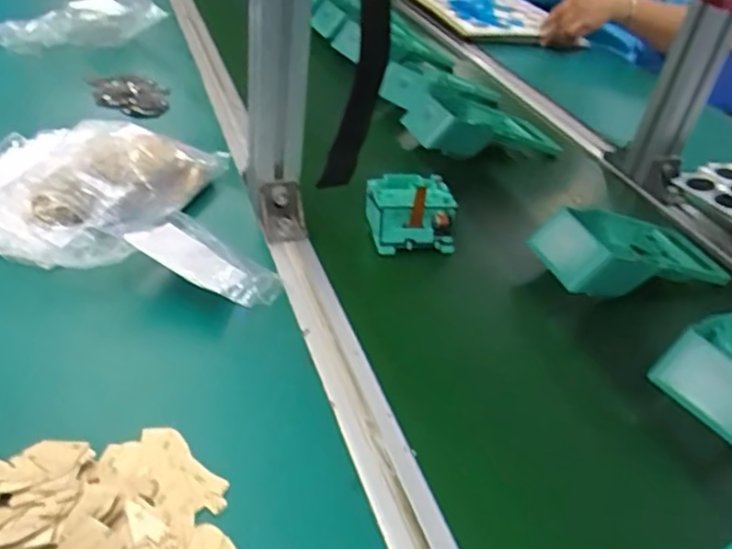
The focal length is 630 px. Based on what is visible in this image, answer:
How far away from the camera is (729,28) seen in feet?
2.15

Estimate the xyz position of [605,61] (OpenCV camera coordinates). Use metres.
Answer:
(0.454, -0.404, 1.193)

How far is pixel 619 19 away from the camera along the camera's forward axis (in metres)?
1.11

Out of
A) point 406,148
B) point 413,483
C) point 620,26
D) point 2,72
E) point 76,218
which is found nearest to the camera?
point 413,483

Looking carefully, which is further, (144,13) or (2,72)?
(2,72)

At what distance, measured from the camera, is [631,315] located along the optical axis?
21.38 inches

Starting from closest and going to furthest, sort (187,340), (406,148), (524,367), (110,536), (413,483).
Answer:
(110,536)
(413,483)
(187,340)
(524,367)
(406,148)

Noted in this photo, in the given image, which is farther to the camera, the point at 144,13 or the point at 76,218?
the point at 144,13

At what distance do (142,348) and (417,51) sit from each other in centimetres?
70.8

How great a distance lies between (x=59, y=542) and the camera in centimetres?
30.9

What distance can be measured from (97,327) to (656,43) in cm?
109.2

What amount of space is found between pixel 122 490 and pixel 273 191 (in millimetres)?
297

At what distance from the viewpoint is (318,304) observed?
493 millimetres

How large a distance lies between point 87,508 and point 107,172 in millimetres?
319

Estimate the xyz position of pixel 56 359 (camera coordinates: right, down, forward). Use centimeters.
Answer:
(-22.2, 6.1, 45.8)

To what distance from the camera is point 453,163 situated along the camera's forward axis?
73.0cm

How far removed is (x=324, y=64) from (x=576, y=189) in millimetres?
399

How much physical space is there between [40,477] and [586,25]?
1.10 m

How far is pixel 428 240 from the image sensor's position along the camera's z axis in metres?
0.58

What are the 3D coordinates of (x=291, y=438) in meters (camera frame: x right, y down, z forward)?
(-0.049, 0.108, 0.417)

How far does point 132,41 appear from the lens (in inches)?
35.70

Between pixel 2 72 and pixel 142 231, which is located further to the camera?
pixel 2 72

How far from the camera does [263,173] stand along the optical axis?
0.57 m
